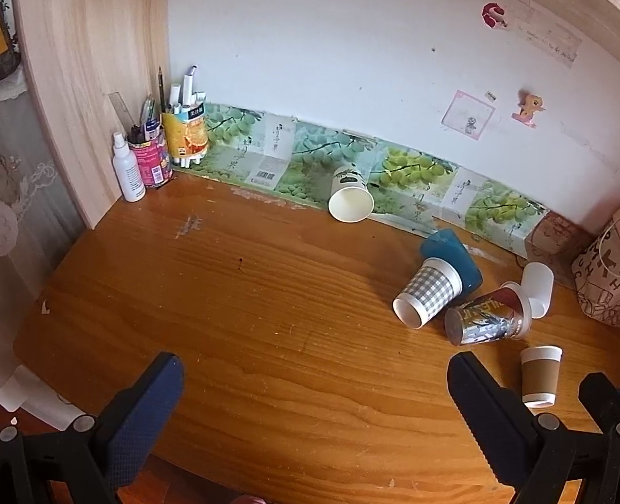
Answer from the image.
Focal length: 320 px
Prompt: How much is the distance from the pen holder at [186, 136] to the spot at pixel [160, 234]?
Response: About 186 mm

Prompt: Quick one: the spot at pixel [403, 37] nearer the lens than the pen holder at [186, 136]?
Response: Yes

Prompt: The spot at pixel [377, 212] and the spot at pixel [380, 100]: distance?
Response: About 200 mm

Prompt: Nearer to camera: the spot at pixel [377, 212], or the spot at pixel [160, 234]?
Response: The spot at pixel [160, 234]

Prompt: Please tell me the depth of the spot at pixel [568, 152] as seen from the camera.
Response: About 405 mm

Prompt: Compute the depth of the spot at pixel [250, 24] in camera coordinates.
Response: About 421 mm

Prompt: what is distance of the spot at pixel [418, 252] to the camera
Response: About 517 mm

